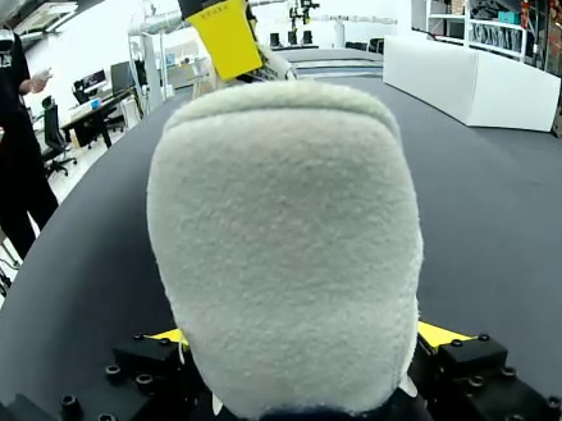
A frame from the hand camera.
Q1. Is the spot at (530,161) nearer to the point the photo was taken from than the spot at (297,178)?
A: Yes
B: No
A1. B

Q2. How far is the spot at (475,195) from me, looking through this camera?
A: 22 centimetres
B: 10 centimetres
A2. A

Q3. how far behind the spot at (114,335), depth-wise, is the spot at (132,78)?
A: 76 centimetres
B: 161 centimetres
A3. B

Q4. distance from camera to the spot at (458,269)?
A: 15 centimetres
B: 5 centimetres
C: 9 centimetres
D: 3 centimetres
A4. A

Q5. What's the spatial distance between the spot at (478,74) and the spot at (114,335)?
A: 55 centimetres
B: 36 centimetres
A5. A

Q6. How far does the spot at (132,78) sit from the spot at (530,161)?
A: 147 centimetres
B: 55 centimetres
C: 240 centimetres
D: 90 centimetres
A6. C

